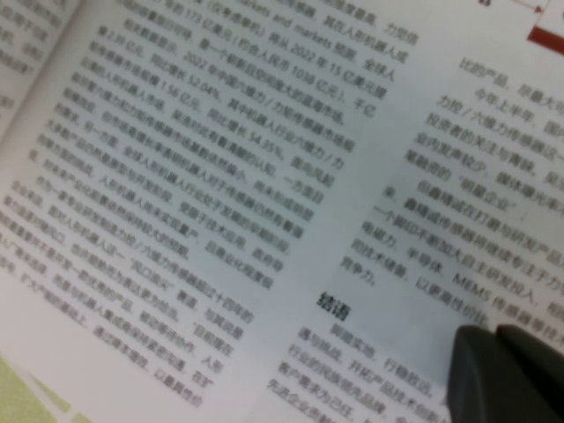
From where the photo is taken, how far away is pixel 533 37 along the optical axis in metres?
0.128

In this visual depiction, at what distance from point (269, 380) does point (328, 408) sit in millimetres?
16

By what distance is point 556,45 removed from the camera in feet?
0.414

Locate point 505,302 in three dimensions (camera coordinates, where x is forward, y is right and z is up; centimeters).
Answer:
(12.6, 5.2, -1.9)

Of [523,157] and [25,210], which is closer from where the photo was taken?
[523,157]

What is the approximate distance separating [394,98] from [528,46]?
33 mm

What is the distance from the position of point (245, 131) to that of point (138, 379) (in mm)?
72

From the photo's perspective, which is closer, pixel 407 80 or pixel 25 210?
pixel 407 80

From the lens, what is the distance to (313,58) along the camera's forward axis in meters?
0.139

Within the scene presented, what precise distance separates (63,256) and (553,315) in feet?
0.418

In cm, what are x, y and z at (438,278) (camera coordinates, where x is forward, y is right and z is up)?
(12.9, 3.8, -1.3)

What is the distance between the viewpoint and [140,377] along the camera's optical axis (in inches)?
5.64

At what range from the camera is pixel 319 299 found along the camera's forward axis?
0.135 meters

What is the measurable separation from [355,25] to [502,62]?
0.122ft

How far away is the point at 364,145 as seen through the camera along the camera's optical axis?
13.5 centimetres

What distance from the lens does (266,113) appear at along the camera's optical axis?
14.1 cm

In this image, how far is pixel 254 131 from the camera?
0.464 ft

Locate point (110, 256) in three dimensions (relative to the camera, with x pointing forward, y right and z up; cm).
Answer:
(14.8, -4.7, -0.9)

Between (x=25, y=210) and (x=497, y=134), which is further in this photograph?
(x=25, y=210)

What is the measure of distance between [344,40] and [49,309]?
10.9cm

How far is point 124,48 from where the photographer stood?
152 millimetres
